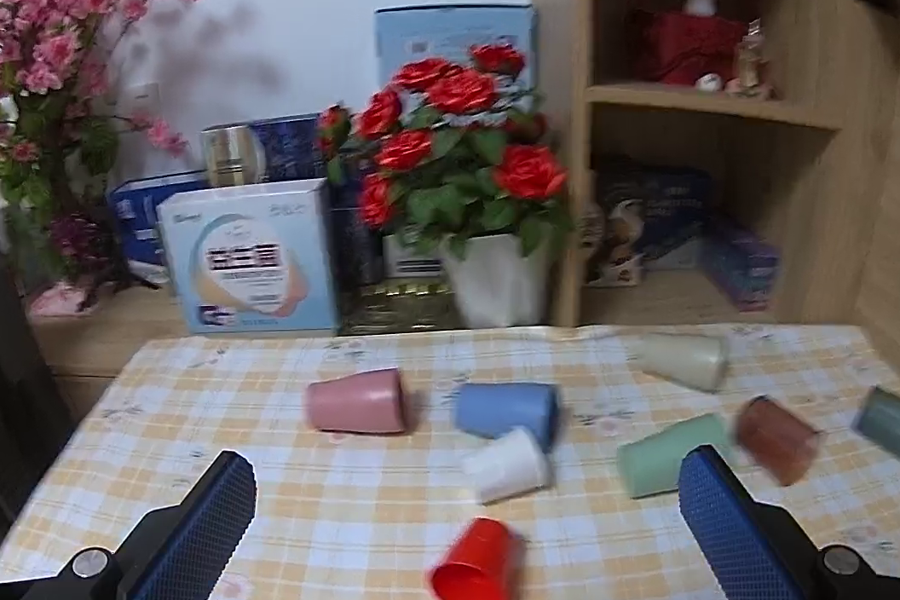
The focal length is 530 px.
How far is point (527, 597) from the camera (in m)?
0.385
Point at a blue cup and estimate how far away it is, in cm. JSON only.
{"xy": [483, 410], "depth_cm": 53.7}
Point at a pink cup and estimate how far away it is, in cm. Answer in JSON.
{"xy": [360, 402], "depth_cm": 54.3}
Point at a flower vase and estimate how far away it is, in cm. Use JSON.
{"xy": [498, 286], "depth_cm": 72.0}
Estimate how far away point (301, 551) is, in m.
0.423
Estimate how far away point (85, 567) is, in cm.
6.2
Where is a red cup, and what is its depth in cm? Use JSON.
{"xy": [464, 586], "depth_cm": 38.4}
